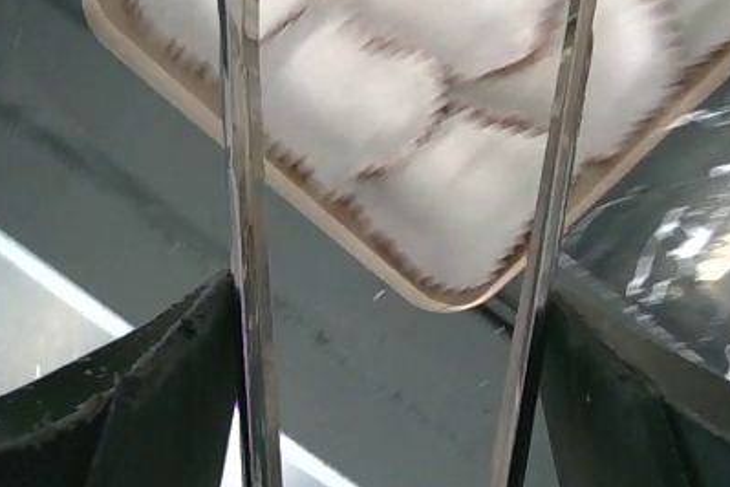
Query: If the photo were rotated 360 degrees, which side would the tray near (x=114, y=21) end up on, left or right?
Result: left
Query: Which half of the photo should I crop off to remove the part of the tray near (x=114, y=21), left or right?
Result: left
